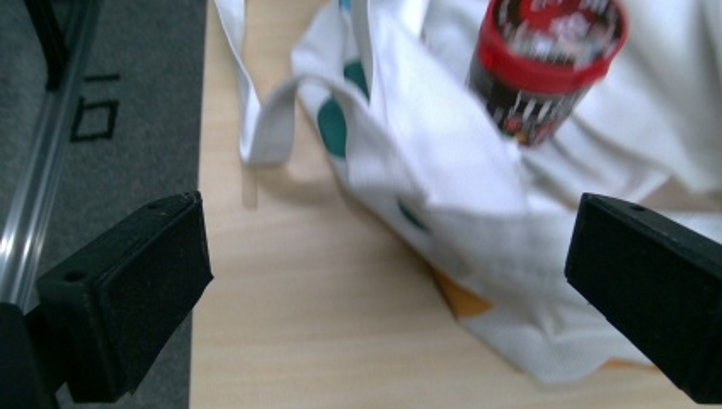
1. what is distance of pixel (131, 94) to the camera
99.1 cm
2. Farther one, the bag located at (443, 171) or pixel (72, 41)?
pixel (72, 41)
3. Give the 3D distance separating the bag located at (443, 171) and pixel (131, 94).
109.3 cm
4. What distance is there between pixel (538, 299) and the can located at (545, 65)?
10.3 cm
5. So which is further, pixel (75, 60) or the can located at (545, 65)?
pixel (75, 60)
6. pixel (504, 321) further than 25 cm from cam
nope
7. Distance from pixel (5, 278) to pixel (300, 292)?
97.4 cm
